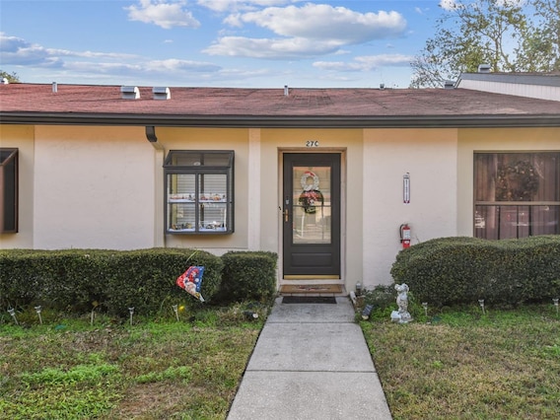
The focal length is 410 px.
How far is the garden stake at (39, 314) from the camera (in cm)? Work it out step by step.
Edges: (38, 305), (39, 324)
Real size ≈ 22.7 cm
Size in the image = sqrt((39 - 38)^2 + (324 - 305)^2) = 19 px
Distance from the camera = focal length * real size / size in the image = 410 * 22.7 / 19 = 489.8 cm
